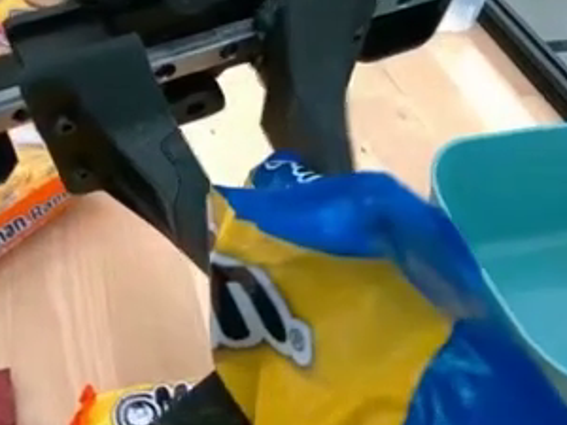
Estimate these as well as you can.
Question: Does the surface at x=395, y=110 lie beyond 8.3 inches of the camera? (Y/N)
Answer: Y

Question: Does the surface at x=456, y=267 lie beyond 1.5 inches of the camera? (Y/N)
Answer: Y

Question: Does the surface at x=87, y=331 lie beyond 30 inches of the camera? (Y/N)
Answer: N

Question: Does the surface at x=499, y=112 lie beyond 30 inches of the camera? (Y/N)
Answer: N

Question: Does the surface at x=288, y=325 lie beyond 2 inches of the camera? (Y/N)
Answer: Y

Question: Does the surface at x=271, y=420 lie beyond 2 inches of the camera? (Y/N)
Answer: Y

